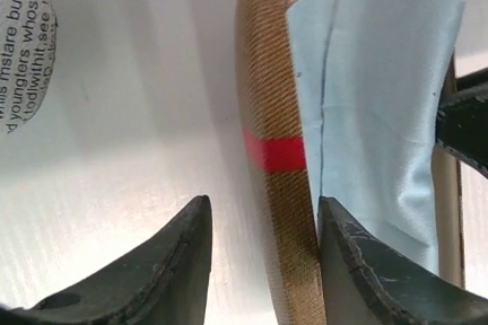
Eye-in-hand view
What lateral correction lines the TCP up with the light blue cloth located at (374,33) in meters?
right 0.039 m
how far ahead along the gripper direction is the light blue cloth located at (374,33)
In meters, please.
0.060 m
